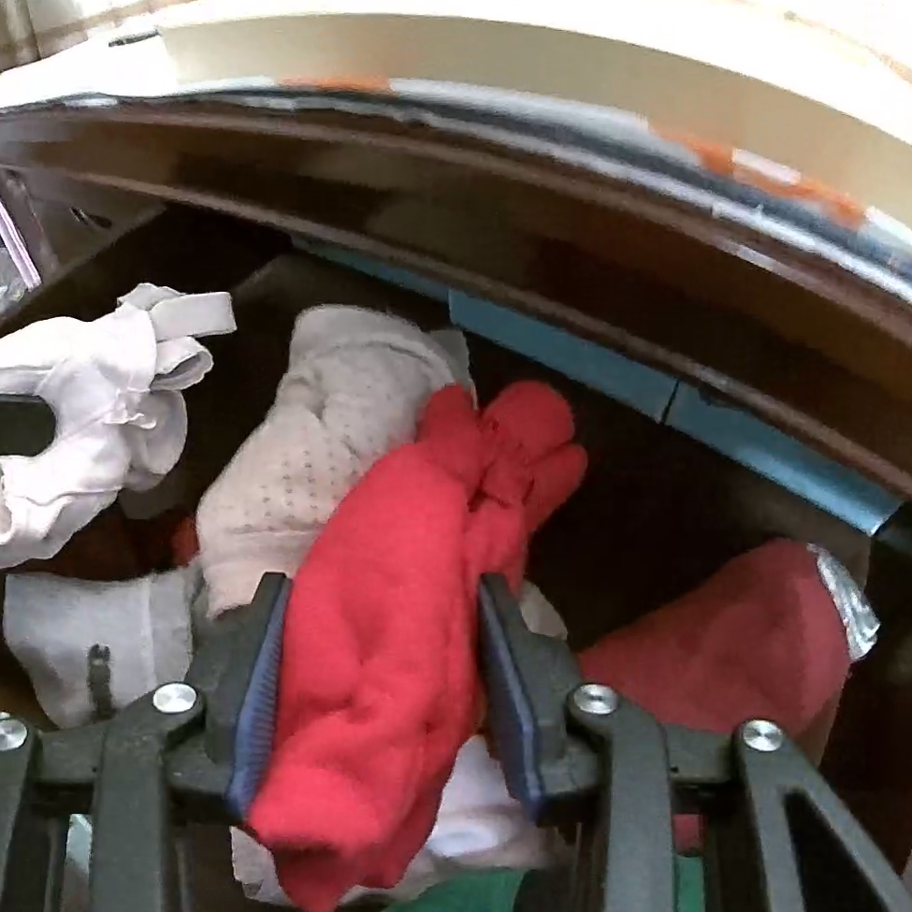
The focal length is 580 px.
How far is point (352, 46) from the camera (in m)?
0.143
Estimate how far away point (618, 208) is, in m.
0.114
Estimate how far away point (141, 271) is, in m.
0.279
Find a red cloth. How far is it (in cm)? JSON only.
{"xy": [748, 646], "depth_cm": 13.2}
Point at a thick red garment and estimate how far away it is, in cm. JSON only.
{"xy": [374, 722], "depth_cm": 7.2}
